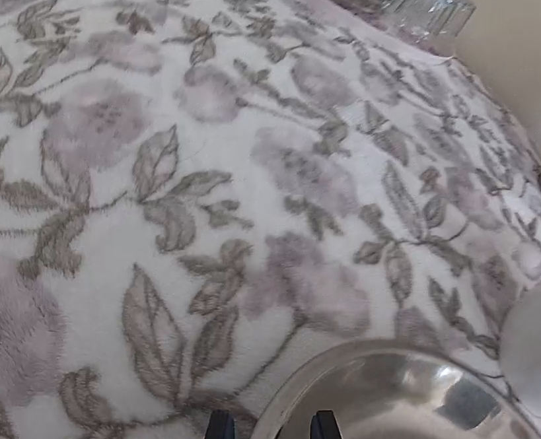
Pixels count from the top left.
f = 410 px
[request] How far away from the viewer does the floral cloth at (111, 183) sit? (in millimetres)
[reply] 200mm
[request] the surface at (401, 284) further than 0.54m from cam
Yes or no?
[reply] no
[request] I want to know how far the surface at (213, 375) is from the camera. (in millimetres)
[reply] 164mm
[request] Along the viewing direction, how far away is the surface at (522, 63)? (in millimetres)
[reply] 508mm
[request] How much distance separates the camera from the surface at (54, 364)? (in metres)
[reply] 0.141m
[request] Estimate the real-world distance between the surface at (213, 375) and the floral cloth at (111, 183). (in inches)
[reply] 4.4in
